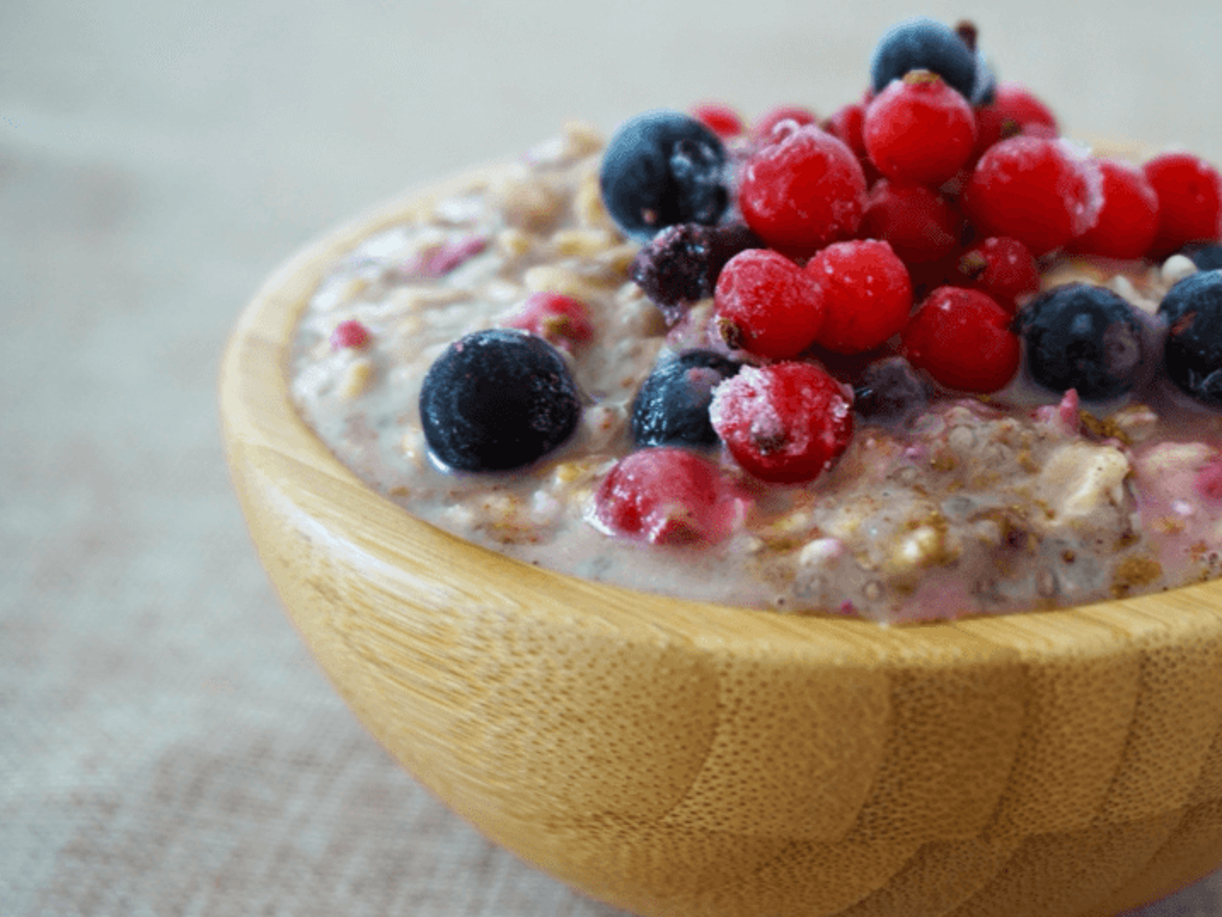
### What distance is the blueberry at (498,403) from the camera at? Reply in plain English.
Seen from the camera, the blueberry at (498,403) lies at a depth of 161mm.

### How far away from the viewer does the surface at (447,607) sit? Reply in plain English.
The depth of the surface at (447,607) is 151mm.

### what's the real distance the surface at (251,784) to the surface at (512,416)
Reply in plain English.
The segment joining the surface at (251,784) and the surface at (512,416) has a length of 88mm.

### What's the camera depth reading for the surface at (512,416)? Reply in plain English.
The image puts the surface at (512,416) at a depth of 161mm.

